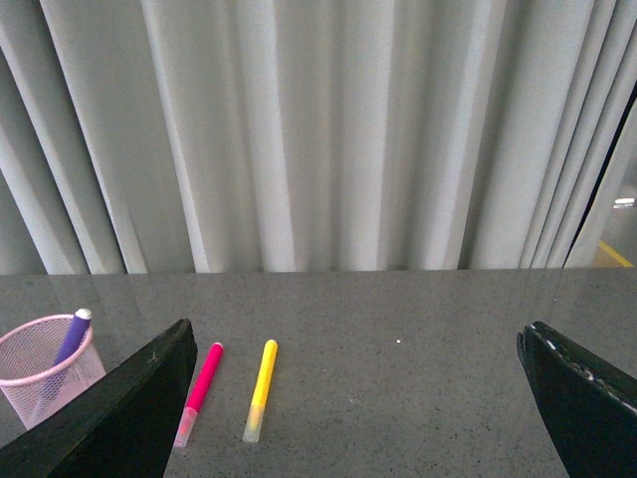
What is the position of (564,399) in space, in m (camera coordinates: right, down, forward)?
(0.052, 0.033, 0.082)

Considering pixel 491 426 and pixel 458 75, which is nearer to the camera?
pixel 491 426

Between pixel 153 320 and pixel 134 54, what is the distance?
0.37 metres

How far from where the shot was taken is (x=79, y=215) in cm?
59.8

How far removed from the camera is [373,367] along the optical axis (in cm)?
47.1

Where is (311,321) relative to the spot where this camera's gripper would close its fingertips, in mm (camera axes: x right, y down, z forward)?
(-19, 84, 449)

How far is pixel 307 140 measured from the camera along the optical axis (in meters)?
0.58

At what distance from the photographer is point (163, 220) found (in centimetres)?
67.0

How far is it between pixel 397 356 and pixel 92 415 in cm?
45.6

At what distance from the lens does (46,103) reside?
1.674ft

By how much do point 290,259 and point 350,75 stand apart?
0.30 metres

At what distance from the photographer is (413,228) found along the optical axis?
672 millimetres

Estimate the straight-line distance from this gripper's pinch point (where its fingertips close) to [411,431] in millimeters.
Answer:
351

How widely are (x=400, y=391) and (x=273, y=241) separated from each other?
31.8 centimetres

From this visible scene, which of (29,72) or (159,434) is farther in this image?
(29,72)

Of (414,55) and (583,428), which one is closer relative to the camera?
(583,428)

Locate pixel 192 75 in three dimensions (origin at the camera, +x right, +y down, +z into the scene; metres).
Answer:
(-0.168, -0.224, 0.522)

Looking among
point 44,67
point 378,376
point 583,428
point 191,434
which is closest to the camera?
point 583,428

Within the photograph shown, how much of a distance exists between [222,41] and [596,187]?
57.6cm

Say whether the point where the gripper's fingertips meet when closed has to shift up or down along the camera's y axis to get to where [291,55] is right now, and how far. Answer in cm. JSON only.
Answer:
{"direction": "up", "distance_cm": 26.2}

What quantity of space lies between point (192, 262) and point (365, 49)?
45.6 centimetres

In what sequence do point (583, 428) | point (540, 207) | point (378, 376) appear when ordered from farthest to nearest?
point (540, 207)
point (378, 376)
point (583, 428)

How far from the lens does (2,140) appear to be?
525 millimetres

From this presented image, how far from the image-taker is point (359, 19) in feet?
1.61

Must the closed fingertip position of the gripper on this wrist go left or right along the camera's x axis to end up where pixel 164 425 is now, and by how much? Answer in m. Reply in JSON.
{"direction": "left", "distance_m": 0.041}

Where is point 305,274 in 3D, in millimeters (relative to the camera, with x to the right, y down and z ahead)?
(-23, 50, 653)

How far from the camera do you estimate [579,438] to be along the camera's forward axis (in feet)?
0.26
